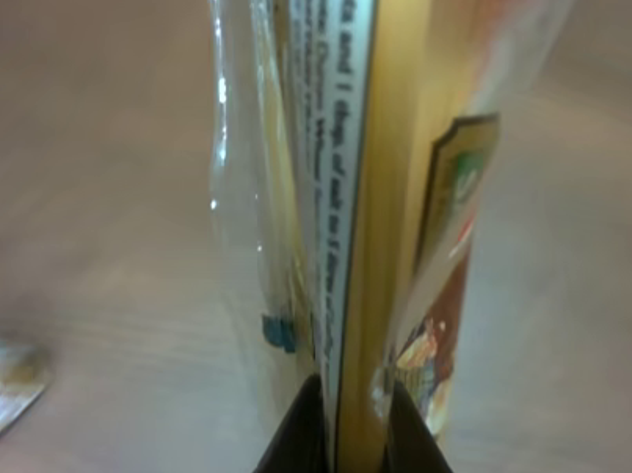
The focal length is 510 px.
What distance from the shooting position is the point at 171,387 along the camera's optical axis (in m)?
0.333

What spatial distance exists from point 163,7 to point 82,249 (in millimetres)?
198

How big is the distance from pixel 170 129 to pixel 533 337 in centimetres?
29.4

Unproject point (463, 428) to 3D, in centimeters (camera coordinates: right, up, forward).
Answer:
(9.4, -12.2, 32.1)

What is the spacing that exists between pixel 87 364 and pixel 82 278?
0.056m

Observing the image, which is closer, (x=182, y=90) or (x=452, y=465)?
(x=452, y=465)

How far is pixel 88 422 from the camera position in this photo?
0.330 meters

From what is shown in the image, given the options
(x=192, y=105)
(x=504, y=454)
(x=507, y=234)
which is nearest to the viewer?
(x=504, y=454)

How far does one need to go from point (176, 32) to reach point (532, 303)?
33.1cm

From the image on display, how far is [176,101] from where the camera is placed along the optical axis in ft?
1.249

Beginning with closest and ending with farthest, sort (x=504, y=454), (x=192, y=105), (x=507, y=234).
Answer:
(x=504, y=454) → (x=507, y=234) → (x=192, y=105)

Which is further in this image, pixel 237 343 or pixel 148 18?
pixel 148 18

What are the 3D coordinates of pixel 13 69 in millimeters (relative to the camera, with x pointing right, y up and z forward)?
(-225, 125, 391)

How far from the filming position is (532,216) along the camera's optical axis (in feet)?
1.155

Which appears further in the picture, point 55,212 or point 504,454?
point 55,212

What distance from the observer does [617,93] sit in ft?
1.225

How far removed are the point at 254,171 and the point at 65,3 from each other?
20.7 cm

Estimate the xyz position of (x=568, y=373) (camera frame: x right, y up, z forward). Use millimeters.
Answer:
(167, -91, 326)

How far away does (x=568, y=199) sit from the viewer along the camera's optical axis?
1.163 feet

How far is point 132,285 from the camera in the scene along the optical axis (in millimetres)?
349

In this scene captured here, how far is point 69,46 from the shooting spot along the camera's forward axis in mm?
394

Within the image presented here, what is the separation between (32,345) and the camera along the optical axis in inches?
13.47

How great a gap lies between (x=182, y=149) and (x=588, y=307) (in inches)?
12.02
